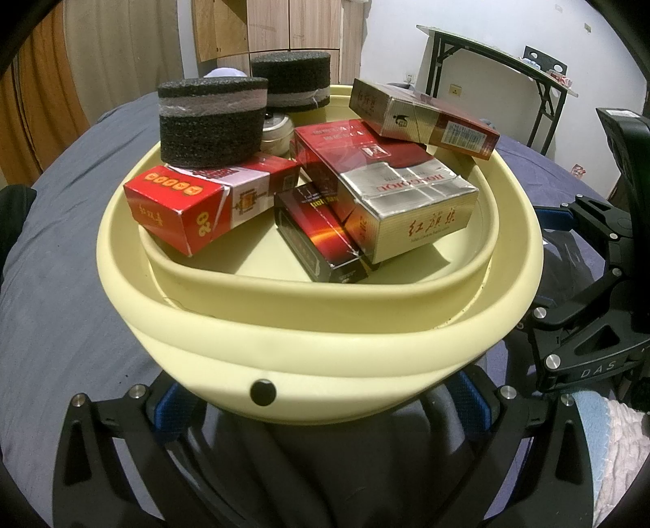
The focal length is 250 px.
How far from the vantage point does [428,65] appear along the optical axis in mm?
1258

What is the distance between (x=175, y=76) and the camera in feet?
3.50

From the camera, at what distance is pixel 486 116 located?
4.364 ft

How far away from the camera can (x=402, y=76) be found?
4.630 feet

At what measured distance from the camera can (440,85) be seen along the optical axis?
1346 mm

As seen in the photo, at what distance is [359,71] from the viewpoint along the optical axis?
4.743 ft
